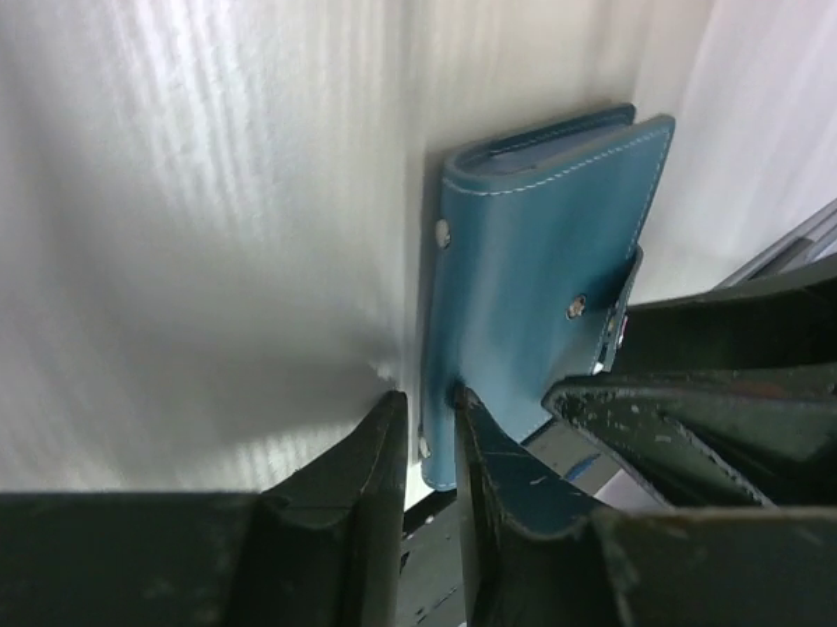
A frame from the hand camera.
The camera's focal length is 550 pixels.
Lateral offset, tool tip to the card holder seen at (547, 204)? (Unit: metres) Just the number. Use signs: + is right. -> 0.026
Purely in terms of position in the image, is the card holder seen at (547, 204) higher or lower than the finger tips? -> higher
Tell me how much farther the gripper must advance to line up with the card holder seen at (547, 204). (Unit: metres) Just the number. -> 0.019
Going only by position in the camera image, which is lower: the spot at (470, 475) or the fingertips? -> the spot at (470, 475)
